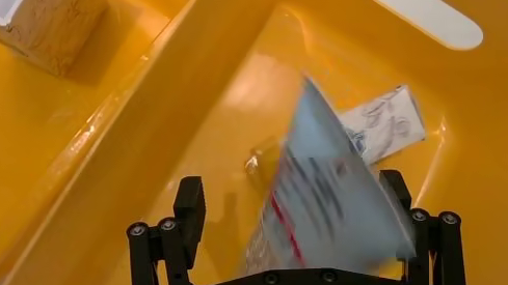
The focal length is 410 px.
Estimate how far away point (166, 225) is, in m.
0.15
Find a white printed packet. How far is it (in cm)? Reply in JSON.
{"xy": [390, 121], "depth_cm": 22.8}
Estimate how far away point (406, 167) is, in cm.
27.9
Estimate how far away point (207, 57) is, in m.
0.22
